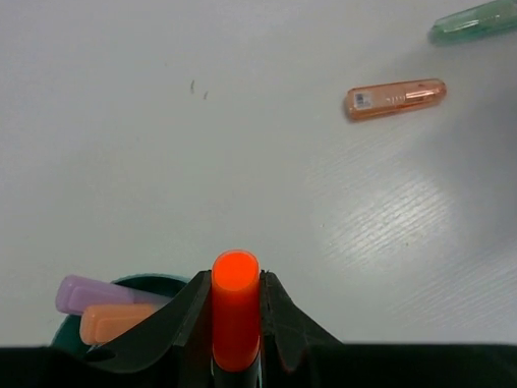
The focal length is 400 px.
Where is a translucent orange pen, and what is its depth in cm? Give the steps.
Position in the image: (374, 101)
Opposite edges: (345, 105), (446, 91)
Span in pixels = sqrt((446 - 345)^2 + (105 - 91)^2) = 102 px
Actual span: about 8.7 cm
Distance from the camera = focal length * actual span / span in pixels = 400 * 8.7 / 102 = 34.1 cm
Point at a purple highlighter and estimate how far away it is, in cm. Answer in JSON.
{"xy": [79, 292], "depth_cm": 23.4}
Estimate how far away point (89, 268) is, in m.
0.368
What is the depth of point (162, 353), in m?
0.073
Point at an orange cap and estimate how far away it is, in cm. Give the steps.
Position in the image: (235, 269)
Opposite edges: (235, 251), (235, 371)
Span in pixels = 371 - 251 = 120 px
Actual span: about 4.3 cm
Distance from the camera = focal length * actual span / span in pixels = 400 * 4.3 / 120 = 14.3 cm
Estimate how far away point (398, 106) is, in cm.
34.4
